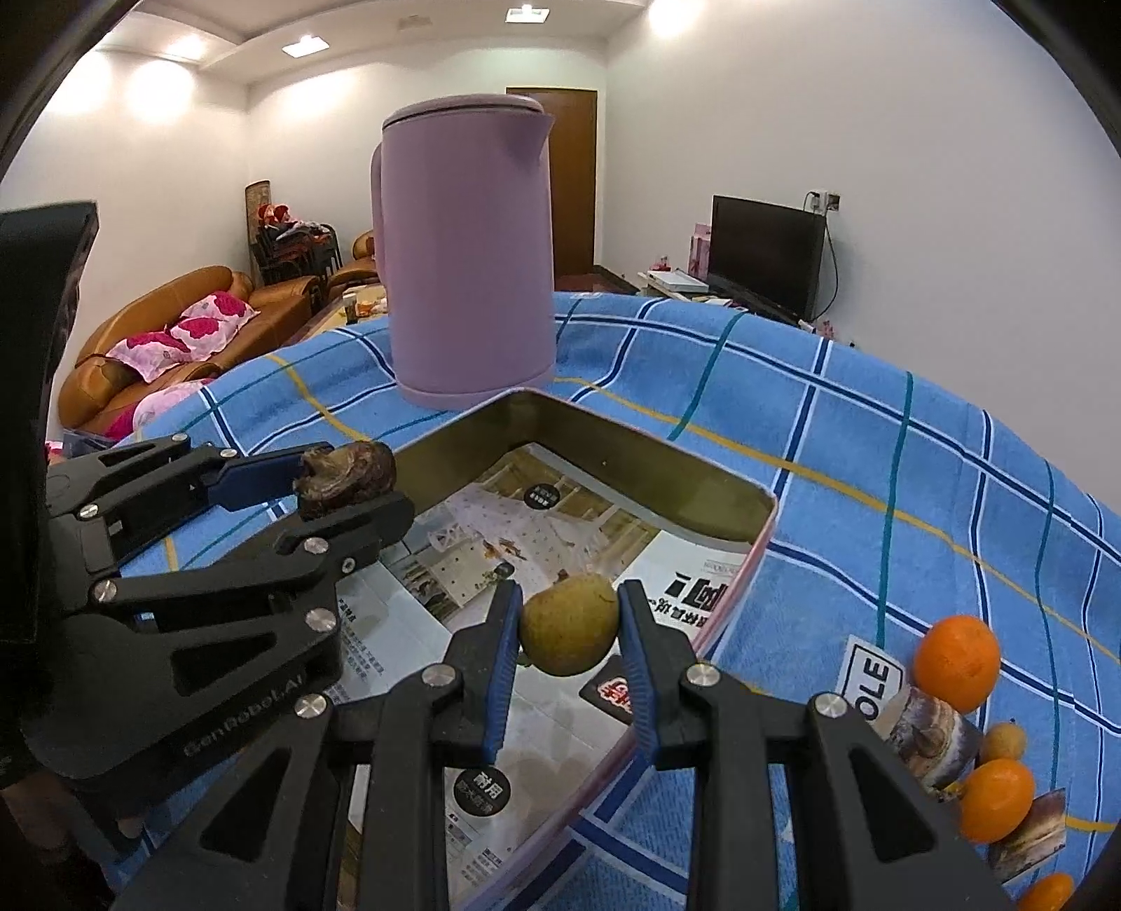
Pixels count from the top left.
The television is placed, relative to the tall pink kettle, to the right in this shot.
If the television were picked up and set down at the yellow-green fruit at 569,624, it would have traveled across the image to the left.
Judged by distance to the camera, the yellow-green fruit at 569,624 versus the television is closer.
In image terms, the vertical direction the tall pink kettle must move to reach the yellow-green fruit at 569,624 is down.
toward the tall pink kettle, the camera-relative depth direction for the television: closer
